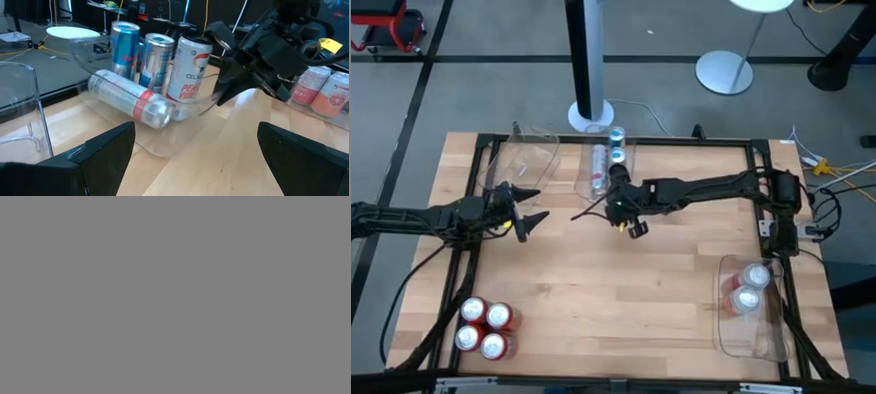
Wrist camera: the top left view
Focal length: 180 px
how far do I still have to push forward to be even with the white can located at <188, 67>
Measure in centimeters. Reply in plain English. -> The gripper's remaining advance to be level with the white can located at <188, 67> is 20.0 cm.
